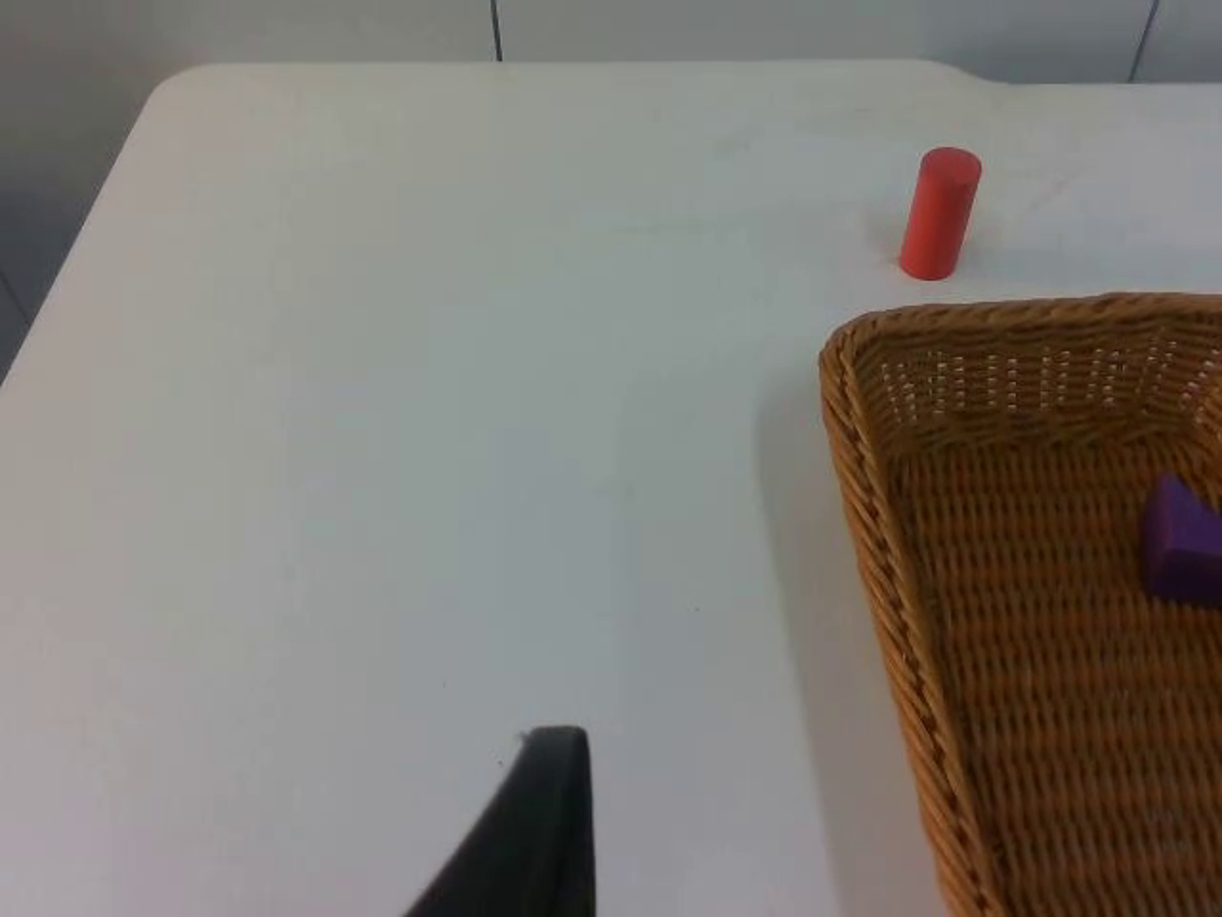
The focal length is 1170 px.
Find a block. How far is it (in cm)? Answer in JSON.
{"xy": [1184, 541], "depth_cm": 44.7}
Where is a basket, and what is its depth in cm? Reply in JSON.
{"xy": [898, 554], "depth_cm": 41.8}
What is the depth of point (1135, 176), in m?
0.673
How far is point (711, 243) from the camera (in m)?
0.637
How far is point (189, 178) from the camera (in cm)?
67.9
